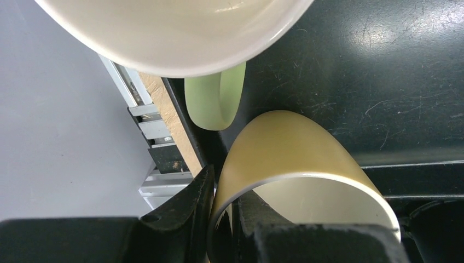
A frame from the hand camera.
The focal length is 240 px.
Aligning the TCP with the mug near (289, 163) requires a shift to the right.
